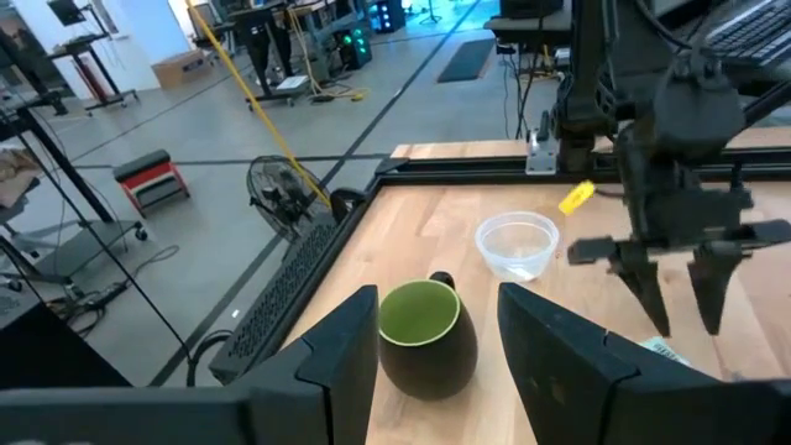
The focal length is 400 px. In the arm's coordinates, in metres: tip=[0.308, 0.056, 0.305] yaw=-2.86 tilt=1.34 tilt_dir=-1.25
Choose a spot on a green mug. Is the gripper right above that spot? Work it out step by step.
Green mug: pixel (427, 324)
Where the gripper would land: below the picture
Error right in the picture ~ -0.026 m
Error up in the picture ~ 0.210 m
Picture right, in the arm's axes = (cos(yaw), sin(yaw)) = (cos(-2.86), sin(-2.86)) = (-0.961, -0.278)
Picture up, in the arm's axes = (-sin(yaw), cos(yaw)) = (0.278, -0.961)
Move = error right * picture right + error up * picture up = -0.026 * (-0.961, -0.278) + 0.210 * (0.278, -0.961) = (0.083, -0.195) m
Target = tip + move = (0.308, 0.056) + (0.083, -0.195) = (0.391, -0.139) m
Distance to move = sqrt(0.083**2 + (-0.195)**2) = 0.212 m
Lined up (within 0.02 m)? 0.212 >= 0.02, so no
